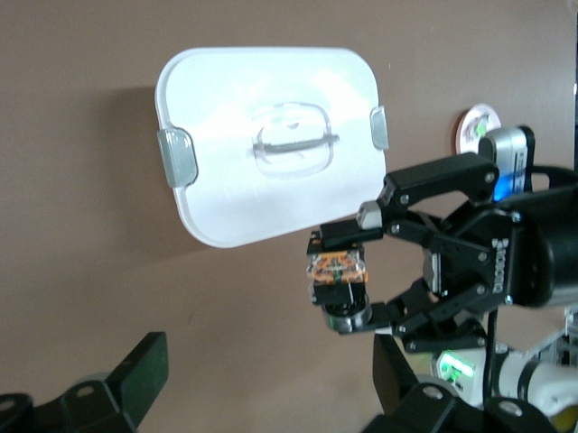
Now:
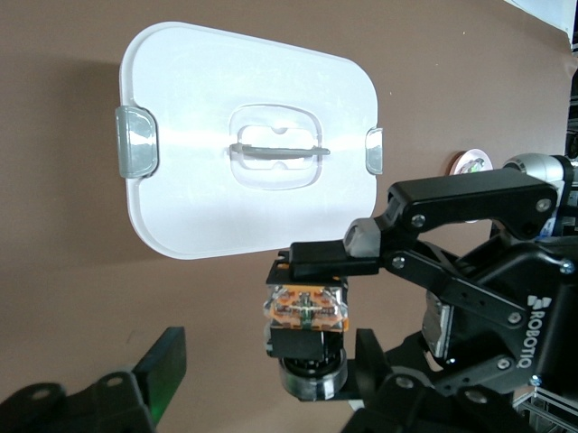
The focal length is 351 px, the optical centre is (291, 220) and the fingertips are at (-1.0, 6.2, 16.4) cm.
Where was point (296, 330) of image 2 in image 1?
[331, 284]
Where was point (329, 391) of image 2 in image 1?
[359, 324]
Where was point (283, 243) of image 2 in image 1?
[309, 221]
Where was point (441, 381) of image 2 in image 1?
[437, 308]
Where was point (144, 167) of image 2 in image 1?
[187, 176]
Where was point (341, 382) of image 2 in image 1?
[368, 318]
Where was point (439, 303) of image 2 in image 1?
[430, 253]
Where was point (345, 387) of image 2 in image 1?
[371, 320]
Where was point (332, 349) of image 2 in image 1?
[358, 295]
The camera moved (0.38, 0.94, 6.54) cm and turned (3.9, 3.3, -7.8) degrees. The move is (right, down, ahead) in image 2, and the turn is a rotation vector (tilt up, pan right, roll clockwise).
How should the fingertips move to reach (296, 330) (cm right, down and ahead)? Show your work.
Same point in image 1: (331, 284)
Lens distortion: small
Without the rotation = (331, 284) rotated by (-3.9, -3.3, 7.8) degrees = (300, 312)
Shift in y = 312 − 330 = -18 px
Pixels from centre = 312 − 220 = 92 px
Depth = (focal length × move down − pixels from centre × move ahead) / shift = (351 × 0.94 − 92 × 6.54) / (-18) = (329.94 − 601.68) / (-18) = -271.74 / (-18) = 15.1 cm
Right of the camera = (x − centre x) × depth / focal length = (296 − 291) × 15.1 / 351 = 0.2 cm
Down from the camera = (y − centre y) × depth / focal length = (330 − 220) × 15.1 / 351 = 4.7 cm
Offset = (right, down, depth) − fingertips = (0.2, 4.7, 15.1) − (-1.0, 6.2, 16.4) = (1.2, -1.5, -1.3) cm
Between the fingers? maybe
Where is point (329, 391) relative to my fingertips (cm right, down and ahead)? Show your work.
Same point in image 1: (359, 324)
Lens distortion: small
Without the rotation = (359, 324) rotated by (-3.9, -3.3, 7.8) degrees = (323, 357)
Shift in y = 357 − 391 = -34 px
Pixels from centre = 357 − 220 = 137 px
Depth = (focal length × move down − pixels from centre × move ahead) / shift = (351 × 0.94 − 137 × 6.54) / (-34) = (329.94 − 895.98) / (-34) = -566.04 / (-34) = 16.6 cm
Right of the camera = (x − centre x) × depth / focal length = (329 − 291) × 16.6 / 351 = 1.8 cm
Down from the camera = (y − centre y) × depth / focal length = (391 − 220) × 16.6 / 351 = 8.1 cm
Offset = (right, down, depth) − fingertips = (1.8, 8.1, 16.6) − (-1.0, 6.2, 16.4) = (2.8, 1.9, 0.2) cm
Between the fingers? no
